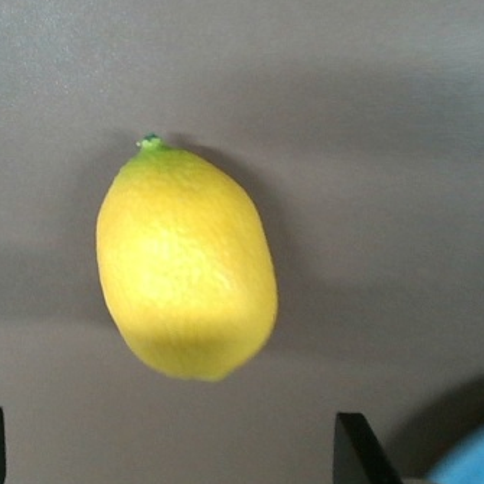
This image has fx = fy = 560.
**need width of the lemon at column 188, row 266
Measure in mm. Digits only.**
60

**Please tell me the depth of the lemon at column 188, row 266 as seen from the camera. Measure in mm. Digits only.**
182

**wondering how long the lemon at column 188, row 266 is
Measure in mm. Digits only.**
94

